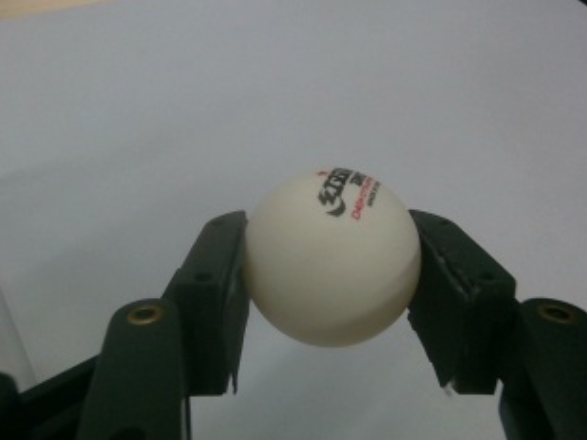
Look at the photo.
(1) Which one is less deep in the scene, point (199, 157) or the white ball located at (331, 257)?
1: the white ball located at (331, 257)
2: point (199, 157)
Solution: 1
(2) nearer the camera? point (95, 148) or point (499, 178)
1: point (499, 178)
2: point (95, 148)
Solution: 2
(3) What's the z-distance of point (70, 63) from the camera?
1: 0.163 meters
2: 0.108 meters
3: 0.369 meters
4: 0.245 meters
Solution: 4
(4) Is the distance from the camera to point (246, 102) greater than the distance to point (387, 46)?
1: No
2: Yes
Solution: 1
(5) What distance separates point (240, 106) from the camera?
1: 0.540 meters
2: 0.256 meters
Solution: 2
